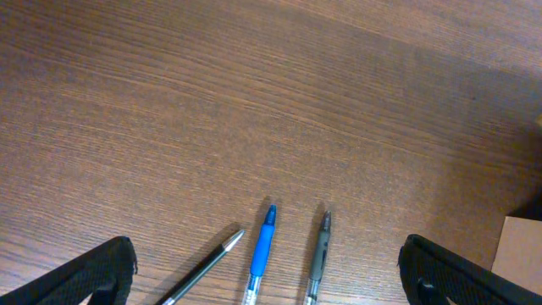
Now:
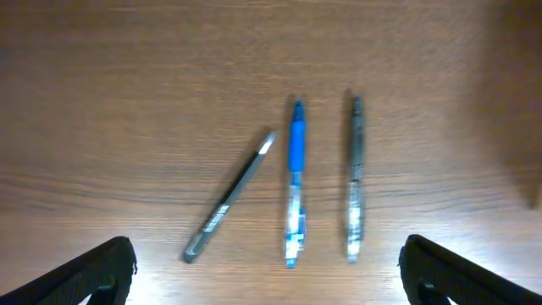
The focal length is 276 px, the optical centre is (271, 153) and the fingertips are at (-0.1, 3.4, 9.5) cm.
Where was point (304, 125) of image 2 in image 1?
[273, 229]
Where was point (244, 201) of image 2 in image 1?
[195, 297]
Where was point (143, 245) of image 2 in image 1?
out of view
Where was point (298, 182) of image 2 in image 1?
[255, 287]
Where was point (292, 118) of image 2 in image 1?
[264, 220]
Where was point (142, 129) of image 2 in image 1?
[108, 197]
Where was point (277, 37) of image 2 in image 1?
[265, 142]
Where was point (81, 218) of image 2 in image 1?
out of view
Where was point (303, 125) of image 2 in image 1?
[273, 229]
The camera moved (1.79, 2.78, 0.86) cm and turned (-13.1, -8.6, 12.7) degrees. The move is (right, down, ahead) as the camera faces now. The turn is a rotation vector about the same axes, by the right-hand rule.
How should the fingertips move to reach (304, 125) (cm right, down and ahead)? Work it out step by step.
In image 1: (273, 229)
Lens distortion: small
Corrected for the turn = (273, 229) rotated by (13.1, 8.6, -12.7) degrees = (323, 158)
Disparity in y = 158 − 125 = 33 px
Pixels from centre = 158 − 153 = 5 px
Depth = (focal length × move down − pixels from centre × move ahead) / disparity = (276 × 2.78 − 5 × 0.86) / 33 = (767.28 − 4.3) / 33 = 762.98 / 33 = 23.1 cm
Right of the camera = (x − centre x) × depth / focal length = (304 − 271) × 23.1 / 276 = 2.8 cm
Down from the camera = (y − centre y) × depth / focal length = (125 − 153) × 23.1 / 276 = -2.3 cm
Offset = (right, down, depth) − fingertips = (2.8, -2.3, 23.1) − (-0.1, 3.4, 9.5) = (2.9, -5.7, 13.6) cm
Would the fingertips close on that exact spot? no
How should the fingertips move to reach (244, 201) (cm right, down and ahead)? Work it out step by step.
In image 1: (195, 297)
Lens distortion: small
Corrected for the turn = (195, 297) rotated by (13.1, 8.6, -12.7) degrees = (266, 230)
Disparity in y = 230 − 201 = 29 px
Pixels from centre = 230 − 153 = 77 px
Depth = (focal length × move down − pixels from centre × move ahead) / disparity = (276 × 2.78 − 77 × 0.86) / 29 = (767.28 − 66.22) / 29 = 701.06 / 29 = 24.2 cm
Right of the camera = (x − centre x) × depth / focal length = (244 − 271) × 24.2 / 276 = -2.4 cm
Down from the camera = (y − centre y) × depth / focal length = (201 − 153) × 24.2 / 276 = 4.2 cm
Offset = (right, down, depth) − fingertips = (-2.4, 4.2, 24.2) − (-0.1, 3.4, 9.5) = (-2.3, 0.8, 14.7) cm
Would the fingertips close on that exact spot? no
